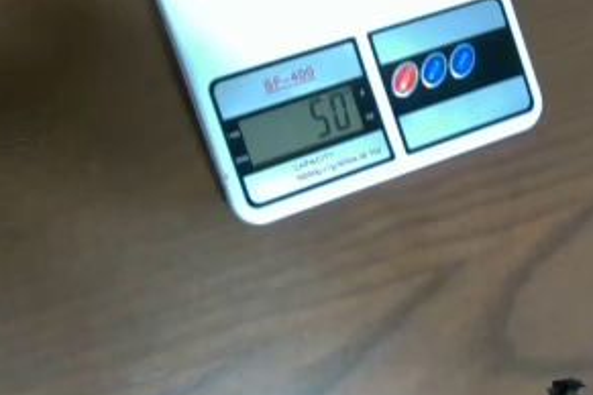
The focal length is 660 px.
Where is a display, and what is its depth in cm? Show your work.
Location: (308, 123)
Endpoints: (245, 144), (357, 106)
Size in the image = √((357 - 245)² + (144 - 106)²) = 118 px
Actual size ≈ 5.1 cm
Distance = focal length × actual size / size in the image = 660 × 5.1 / 118 = 28.5 cm
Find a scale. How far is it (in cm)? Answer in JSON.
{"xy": [345, 27], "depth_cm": 28.2}
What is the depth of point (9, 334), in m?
0.263
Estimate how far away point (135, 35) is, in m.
0.290
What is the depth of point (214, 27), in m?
0.271
